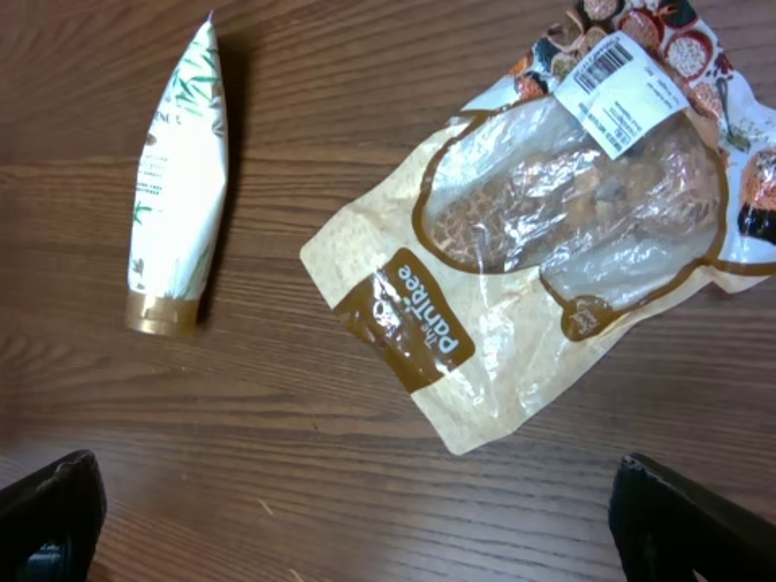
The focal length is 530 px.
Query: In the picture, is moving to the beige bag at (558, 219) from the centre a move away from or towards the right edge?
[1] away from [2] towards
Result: 2
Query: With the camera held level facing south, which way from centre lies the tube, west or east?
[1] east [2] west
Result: 1
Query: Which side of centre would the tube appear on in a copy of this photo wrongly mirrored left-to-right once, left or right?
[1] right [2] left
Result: 1
